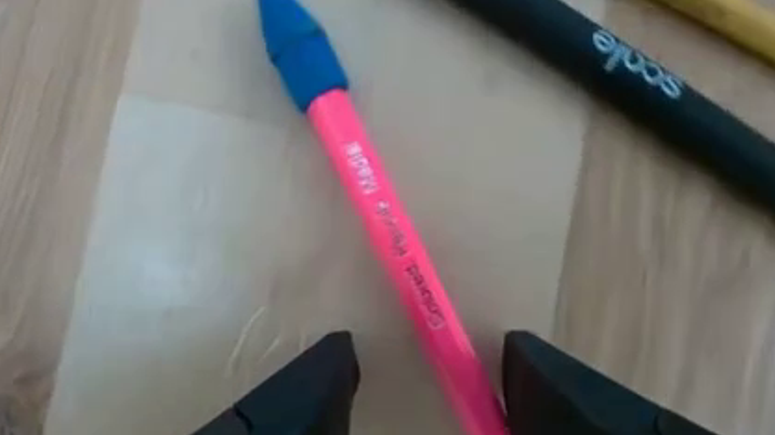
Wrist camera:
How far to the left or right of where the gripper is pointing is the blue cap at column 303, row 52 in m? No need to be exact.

Left 0.02 meters

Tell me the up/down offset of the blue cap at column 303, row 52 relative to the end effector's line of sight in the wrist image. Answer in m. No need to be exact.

Up 0.05 meters

